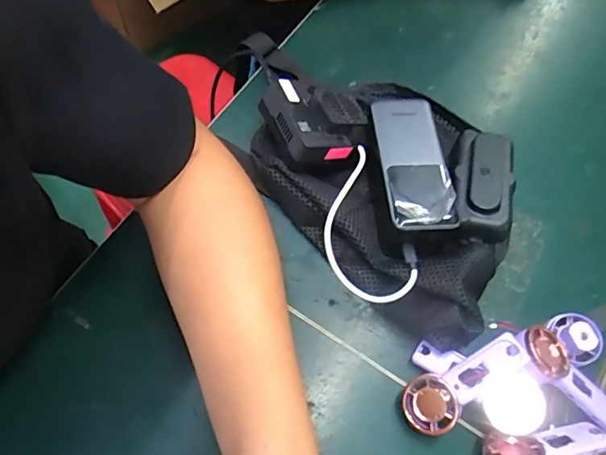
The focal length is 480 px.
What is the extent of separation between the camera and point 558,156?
1.489ft

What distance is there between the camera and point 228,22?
2.677 ft

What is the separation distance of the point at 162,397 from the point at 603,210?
41.6 cm

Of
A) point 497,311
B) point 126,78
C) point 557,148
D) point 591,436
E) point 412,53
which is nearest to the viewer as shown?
point 126,78

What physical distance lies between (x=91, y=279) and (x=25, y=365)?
0.254 ft

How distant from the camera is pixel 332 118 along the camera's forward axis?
15.52 inches

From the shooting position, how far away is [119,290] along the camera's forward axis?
0.384 m

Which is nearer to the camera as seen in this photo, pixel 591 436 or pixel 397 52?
pixel 591 436

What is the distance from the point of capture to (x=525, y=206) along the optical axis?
43.6 cm

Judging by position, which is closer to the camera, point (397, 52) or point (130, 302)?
point (130, 302)

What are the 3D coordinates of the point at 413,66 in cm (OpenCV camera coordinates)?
(11.6, -16.9, 50.2)

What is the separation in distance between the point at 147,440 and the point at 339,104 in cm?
30.2

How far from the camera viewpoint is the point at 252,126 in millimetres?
483

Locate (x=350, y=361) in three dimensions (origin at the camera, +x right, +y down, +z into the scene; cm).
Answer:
(3.7, 10.5, 37.6)

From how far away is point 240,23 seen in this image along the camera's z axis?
810mm

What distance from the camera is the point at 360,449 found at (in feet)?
1.159

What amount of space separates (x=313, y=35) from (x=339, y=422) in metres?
0.388

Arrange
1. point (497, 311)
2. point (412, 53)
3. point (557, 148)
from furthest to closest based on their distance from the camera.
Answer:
point (412, 53)
point (557, 148)
point (497, 311)

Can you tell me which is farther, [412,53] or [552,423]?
[412,53]

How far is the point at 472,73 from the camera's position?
0.493 meters

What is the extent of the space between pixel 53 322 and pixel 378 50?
1.334 ft

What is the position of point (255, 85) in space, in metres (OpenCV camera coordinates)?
(-0.046, -0.138, 0.465)

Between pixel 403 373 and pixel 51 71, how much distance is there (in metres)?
0.310
